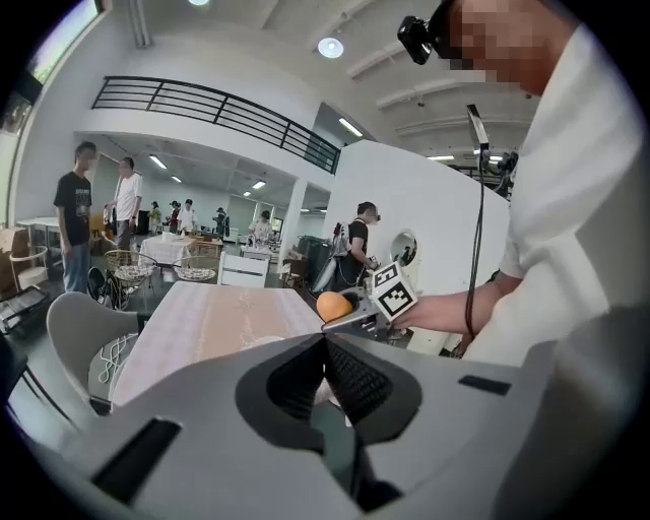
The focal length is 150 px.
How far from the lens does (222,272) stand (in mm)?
1021

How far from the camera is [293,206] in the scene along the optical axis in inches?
131.22

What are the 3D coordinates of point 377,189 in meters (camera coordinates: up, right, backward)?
(1.373, 1.035, -2.785)

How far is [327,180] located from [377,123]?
10.677 ft

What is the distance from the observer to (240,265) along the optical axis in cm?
107.8

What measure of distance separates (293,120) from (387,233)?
132.29 inches

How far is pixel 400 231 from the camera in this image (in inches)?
94.22

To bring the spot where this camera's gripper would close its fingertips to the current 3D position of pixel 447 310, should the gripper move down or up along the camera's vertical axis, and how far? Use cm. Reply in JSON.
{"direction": "down", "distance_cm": 5.3}

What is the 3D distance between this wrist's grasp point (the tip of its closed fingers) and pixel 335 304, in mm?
198

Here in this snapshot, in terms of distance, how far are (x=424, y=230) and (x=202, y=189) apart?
715.9 centimetres

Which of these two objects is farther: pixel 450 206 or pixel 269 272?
pixel 269 272

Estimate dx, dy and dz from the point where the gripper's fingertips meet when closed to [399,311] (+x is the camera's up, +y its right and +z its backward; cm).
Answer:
(-4.2, 12.7, -14.4)

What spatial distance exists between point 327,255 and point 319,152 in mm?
2712

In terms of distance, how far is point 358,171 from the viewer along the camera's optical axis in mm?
3190

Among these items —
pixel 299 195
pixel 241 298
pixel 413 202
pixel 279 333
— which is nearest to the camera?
pixel 279 333

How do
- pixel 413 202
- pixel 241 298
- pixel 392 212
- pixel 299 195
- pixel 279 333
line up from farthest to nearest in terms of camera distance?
pixel 299 195 → pixel 392 212 → pixel 413 202 → pixel 241 298 → pixel 279 333

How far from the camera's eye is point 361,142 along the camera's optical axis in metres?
3.157

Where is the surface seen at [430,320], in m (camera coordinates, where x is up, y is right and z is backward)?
(-0.128, 0.218, -0.268)

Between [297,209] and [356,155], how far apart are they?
6.398ft

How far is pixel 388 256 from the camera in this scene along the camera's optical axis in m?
2.525

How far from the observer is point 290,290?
0.974 m

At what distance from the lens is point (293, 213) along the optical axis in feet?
11.046

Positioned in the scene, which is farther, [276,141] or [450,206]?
[276,141]

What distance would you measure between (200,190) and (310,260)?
5.531m

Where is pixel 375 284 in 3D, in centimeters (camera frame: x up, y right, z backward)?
(-5.0, 9.6, -28.2)

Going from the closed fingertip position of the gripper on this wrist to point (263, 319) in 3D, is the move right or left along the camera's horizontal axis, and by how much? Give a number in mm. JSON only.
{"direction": "left", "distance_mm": 262}
